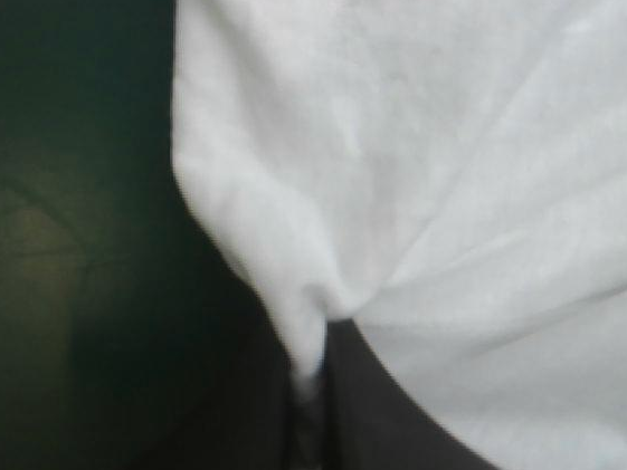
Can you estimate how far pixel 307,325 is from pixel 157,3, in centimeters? That's roughly 7.1 centimeters.
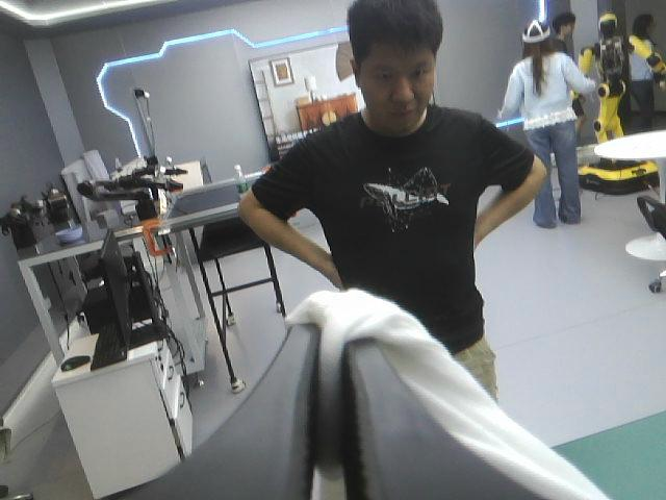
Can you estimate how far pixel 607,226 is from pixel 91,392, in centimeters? That's roughly 360.6 centimeters.
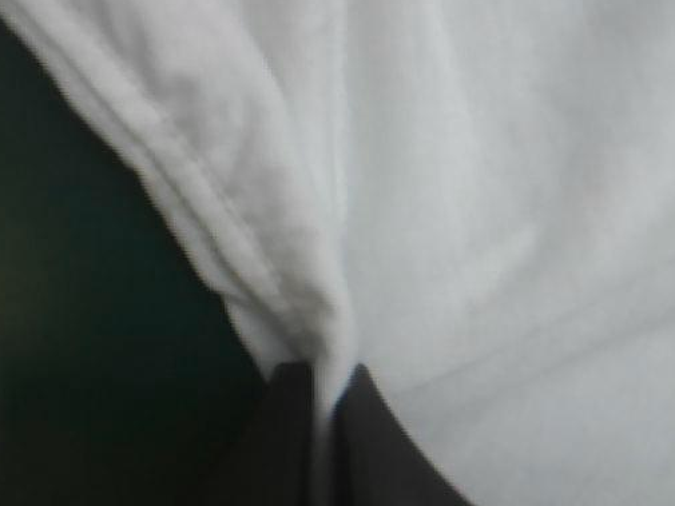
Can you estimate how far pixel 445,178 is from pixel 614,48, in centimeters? That's roughly 4.5 centimeters.
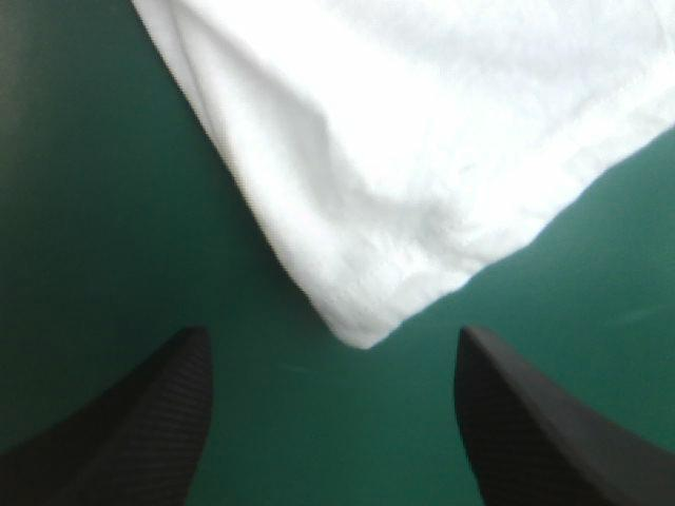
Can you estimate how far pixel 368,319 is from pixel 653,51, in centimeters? That's roughly 11.0 centimeters.
